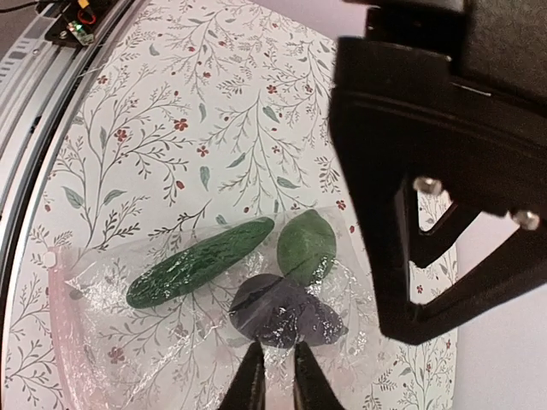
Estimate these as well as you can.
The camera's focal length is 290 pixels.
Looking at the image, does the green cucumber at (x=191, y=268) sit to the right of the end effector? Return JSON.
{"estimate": false}

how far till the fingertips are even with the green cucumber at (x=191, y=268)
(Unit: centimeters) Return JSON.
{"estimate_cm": 15.2}

